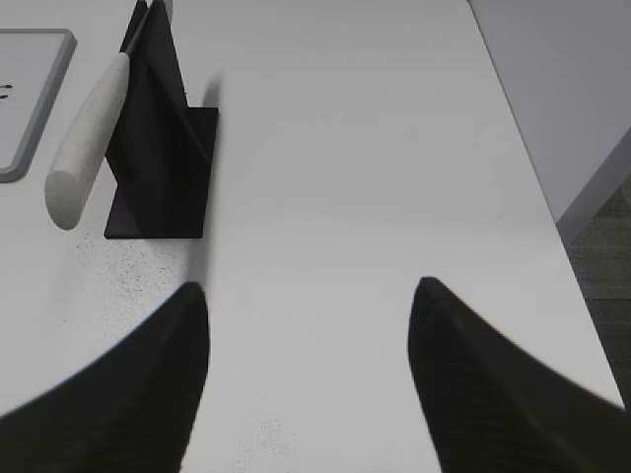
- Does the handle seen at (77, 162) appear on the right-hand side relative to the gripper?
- no
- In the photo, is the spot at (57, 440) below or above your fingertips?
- below
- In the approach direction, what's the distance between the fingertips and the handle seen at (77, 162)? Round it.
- ~15 centimeters
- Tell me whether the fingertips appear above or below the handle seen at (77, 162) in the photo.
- below
